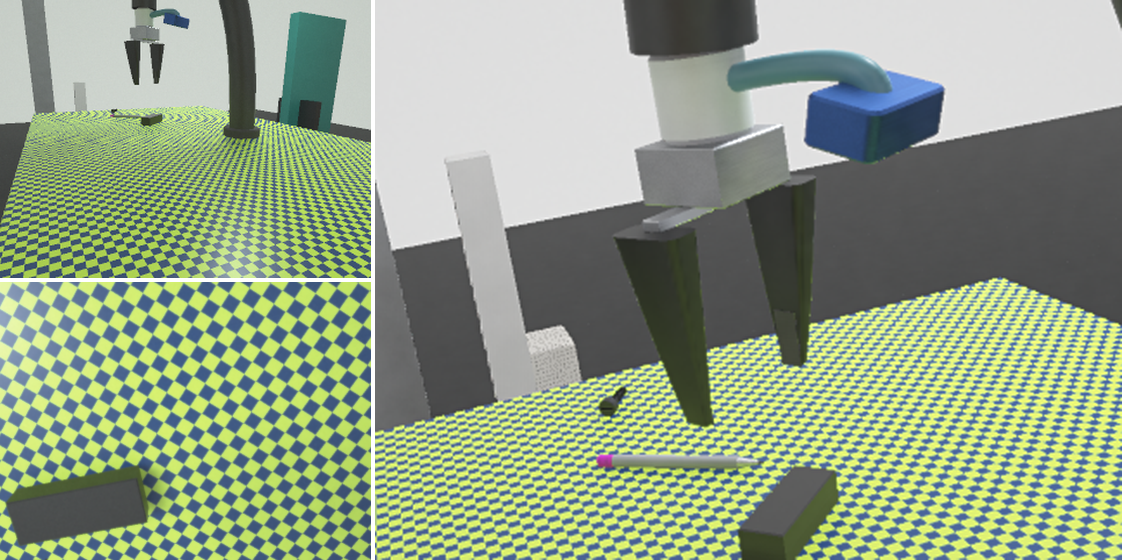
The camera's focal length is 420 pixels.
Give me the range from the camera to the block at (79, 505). 24.5 cm
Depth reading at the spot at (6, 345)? 24.3 cm
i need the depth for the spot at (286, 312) 24.9 cm
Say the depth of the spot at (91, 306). 24.1 cm
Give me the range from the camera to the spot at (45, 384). 25.0 cm
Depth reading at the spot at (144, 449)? 26.4 cm
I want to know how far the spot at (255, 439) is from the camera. 26.7 cm
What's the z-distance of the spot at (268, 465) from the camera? 27.2 cm
